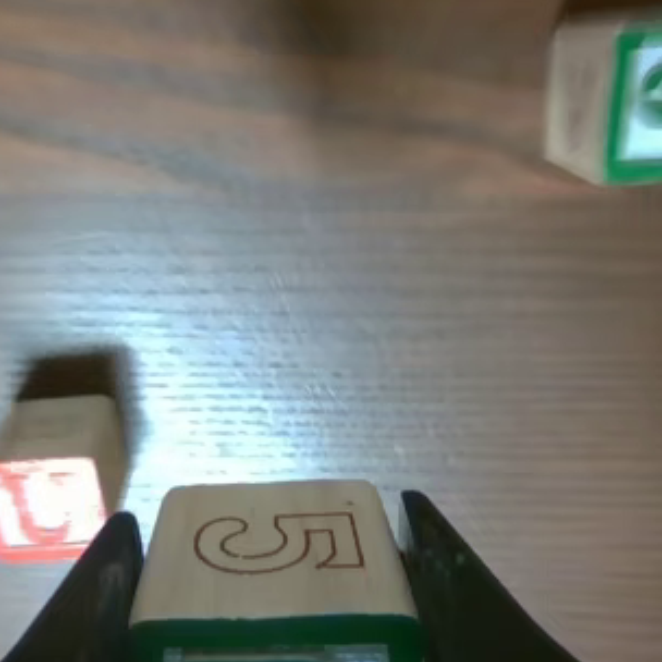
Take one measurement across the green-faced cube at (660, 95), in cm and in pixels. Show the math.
Real size ≈ 3.1 cm
Edges: (660, 20), (660, 181)
Size in pixels = 181 − 20 = 161 px
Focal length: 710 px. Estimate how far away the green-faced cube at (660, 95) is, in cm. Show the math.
Distance = focal length × real size / size in pixels = 710 × 3.1 / 161 = 13.7 cm
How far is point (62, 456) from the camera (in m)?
0.17
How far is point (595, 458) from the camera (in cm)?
20.3
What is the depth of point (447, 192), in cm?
17.5
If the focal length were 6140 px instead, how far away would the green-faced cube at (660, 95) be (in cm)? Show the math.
Distance = focal length × real size / size in pixels = 6140 × 3.1 / 161 = 118.2 cm
